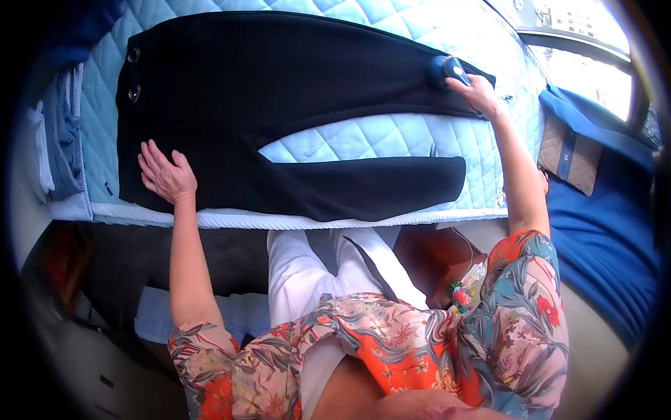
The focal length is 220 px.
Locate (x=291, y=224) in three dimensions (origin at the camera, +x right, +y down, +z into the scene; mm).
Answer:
(-106, 47, 465)

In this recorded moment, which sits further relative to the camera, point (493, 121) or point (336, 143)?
point (336, 143)

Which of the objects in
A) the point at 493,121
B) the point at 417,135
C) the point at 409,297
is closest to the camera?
the point at 493,121

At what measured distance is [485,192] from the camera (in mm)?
650

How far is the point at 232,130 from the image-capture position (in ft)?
1.038

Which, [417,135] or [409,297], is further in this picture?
[417,135]

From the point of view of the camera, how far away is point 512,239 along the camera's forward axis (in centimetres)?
21.1

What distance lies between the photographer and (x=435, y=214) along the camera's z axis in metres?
0.598

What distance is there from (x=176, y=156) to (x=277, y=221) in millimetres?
255

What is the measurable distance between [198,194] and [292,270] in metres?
0.295

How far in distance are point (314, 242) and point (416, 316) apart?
2.318 feet

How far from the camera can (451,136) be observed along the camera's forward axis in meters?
0.480

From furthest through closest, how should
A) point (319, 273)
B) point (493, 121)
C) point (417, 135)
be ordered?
point (319, 273), point (417, 135), point (493, 121)

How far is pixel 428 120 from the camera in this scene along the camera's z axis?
1.446ft

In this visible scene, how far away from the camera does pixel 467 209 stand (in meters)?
0.645

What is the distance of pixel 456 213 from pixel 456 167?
200mm

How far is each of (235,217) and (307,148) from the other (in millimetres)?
210

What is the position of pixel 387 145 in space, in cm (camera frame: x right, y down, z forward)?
(10.0, -12.1, 43.9)

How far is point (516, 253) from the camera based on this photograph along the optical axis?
19.2cm

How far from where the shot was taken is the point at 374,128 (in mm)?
410

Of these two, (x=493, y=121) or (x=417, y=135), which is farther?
(x=417, y=135)

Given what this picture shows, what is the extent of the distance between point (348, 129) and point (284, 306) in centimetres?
39.9

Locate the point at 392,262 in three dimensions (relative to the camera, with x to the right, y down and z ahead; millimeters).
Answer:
(140, 158, 548)
